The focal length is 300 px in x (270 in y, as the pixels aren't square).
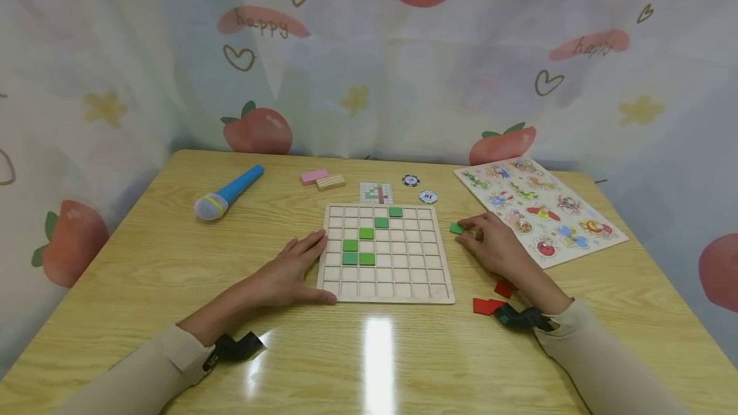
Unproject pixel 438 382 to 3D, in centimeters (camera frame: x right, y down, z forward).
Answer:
(9.2, 26.0, 40.1)

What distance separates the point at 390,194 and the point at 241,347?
402 mm

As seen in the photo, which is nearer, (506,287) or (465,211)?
(506,287)

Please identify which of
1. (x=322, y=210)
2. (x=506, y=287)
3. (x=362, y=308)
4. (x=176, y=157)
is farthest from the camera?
(x=176, y=157)

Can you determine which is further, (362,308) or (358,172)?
(358,172)

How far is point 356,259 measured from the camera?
516mm

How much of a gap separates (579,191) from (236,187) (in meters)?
0.75

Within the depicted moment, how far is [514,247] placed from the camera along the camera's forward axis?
48.2 cm

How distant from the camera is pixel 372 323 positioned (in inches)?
17.53

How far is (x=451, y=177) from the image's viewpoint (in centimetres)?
68.9

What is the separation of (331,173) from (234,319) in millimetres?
384

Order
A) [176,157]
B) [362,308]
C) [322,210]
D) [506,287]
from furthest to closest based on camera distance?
[176,157] > [322,210] > [506,287] > [362,308]

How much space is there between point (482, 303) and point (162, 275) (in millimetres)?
515

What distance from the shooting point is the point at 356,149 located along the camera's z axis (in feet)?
2.31

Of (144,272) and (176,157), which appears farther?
(176,157)

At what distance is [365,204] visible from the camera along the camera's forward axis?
2.003ft

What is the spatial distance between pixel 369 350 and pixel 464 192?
40.9 cm

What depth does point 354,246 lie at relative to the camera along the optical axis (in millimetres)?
534

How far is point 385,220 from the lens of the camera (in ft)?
1.91

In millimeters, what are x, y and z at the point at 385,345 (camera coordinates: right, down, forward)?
(24, 218, 425)

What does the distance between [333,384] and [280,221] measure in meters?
0.32

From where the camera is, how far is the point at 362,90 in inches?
22.75

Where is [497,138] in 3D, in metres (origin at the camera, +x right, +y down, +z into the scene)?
(0.296, -0.178, 0.696)
